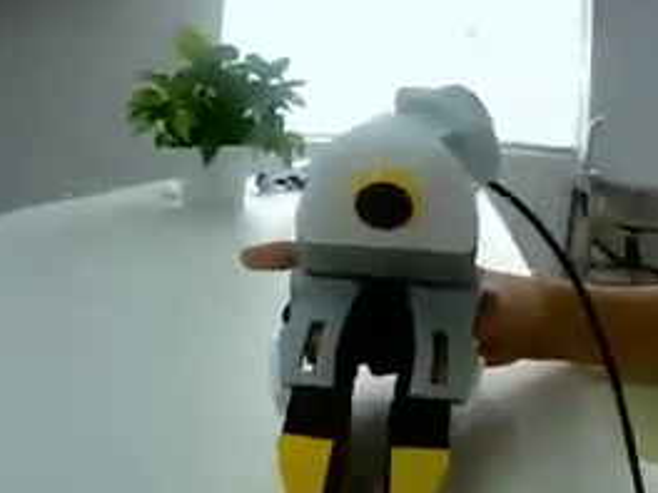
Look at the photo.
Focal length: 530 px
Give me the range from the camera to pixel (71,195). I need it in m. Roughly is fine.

Around 2.71 m.

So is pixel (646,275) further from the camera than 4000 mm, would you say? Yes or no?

no

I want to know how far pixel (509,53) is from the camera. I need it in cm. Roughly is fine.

Its depth is about 222 cm.

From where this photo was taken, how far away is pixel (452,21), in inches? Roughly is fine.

Depth: 88 in.

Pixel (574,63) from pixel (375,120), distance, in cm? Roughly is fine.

Approximately 238 cm.

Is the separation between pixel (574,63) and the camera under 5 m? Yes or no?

yes

